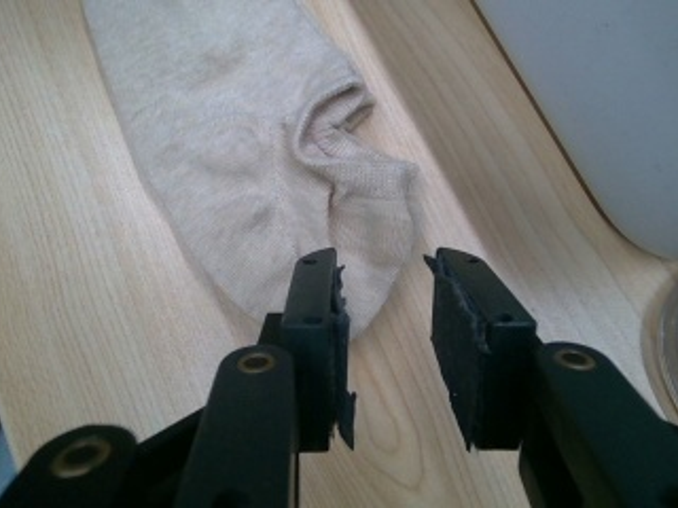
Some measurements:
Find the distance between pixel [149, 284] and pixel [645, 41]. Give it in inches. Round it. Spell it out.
seven inches

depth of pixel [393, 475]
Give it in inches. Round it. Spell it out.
six inches

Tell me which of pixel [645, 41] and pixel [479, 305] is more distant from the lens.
pixel [645, 41]

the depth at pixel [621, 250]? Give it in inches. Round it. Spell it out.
seven inches

